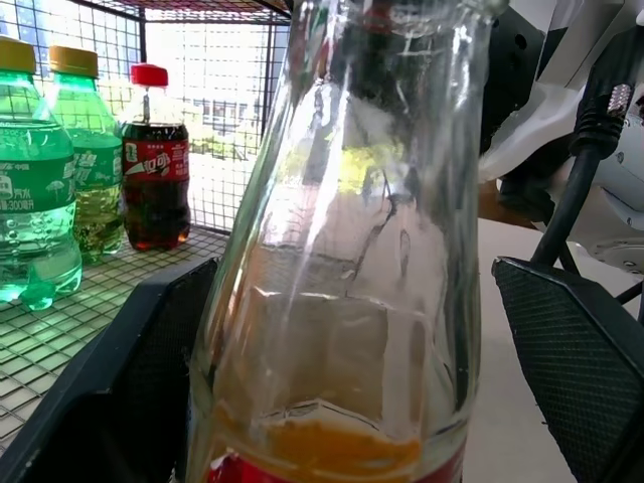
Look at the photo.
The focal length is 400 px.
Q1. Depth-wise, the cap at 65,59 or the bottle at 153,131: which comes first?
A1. The cap is closer.

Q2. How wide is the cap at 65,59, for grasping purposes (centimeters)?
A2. Somewhere near 1.8 centimeters.

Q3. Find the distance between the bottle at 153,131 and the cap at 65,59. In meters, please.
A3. Approximately 0.076 meters.

